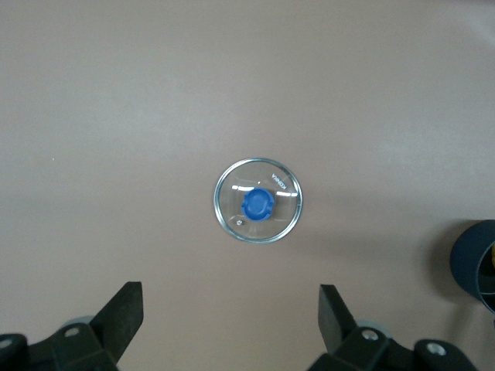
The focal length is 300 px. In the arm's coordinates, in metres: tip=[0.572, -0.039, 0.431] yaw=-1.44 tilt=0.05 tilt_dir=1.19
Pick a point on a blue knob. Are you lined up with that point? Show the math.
Blue knob: pixel (258, 201)
Where the gripper would land: (253, 210)
Gap right in the picture ≈ 0.009 m
Gap up in the picture ≈ 0.016 m
Picture right, in the arm's axes = (cos(yaw), sin(yaw)) = (cos(-1.44), sin(-1.44)) = (0.130, -0.991)
Picture up, in the arm's axes = (-sin(yaw), cos(yaw)) = (0.991, 0.130)
Move = gap right * picture right + gap up * picture up = 0.009 * (0.130, -0.991) + 0.016 * (0.991, 0.130) = (0.017, -0.007) m
Goal = tip + move = (0.572, -0.039) + (0.017, -0.007) = (0.589, -0.046) m
Length of the move = sqrt(0.017^2 + (-0.007)^2) = 0.018 m
Lined up (within 0.02 m)? 0.018 < 0.02, so yes
